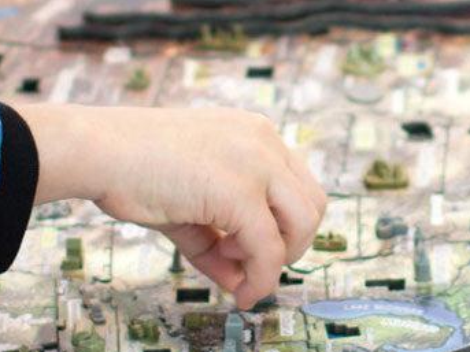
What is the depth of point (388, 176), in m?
1.672
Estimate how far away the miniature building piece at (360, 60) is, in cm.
178.3
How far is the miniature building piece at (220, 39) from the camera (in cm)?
181.2
